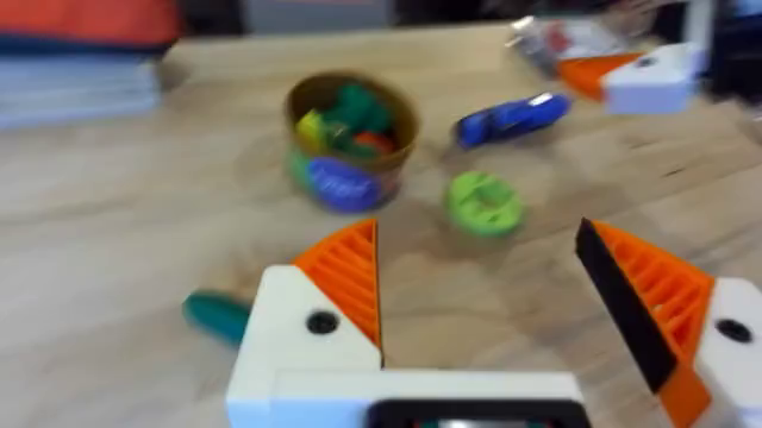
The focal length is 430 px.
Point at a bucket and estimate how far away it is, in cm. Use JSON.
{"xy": [353, 183], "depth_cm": 42.3}
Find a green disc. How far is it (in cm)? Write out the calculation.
Position in the image: (482, 202)
Endpoints: (446, 194), (522, 213)
Apparent span = √((522 − 446)² + (213 − 194)²) = 78 px
Real span ≈ 9.0 cm
Distance = focal length × real span ÷ apparent span = 430 × 9.0 ÷ 78 = 49.6 cm
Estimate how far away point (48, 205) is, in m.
0.412
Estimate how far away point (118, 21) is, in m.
0.460
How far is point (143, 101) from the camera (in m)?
0.513
